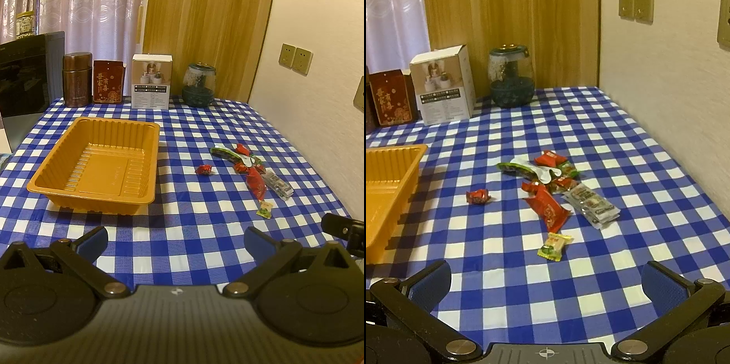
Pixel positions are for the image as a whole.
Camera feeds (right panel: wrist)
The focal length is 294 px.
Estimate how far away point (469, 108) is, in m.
0.743
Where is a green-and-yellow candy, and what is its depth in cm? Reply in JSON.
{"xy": [555, 246], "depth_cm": 37.6}
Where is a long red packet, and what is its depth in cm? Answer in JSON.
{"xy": [549, 210], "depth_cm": 40.8}
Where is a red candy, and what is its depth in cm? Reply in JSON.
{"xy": [478, 197], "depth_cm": 45.6}
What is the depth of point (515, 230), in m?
0.418
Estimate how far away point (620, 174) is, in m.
0.515
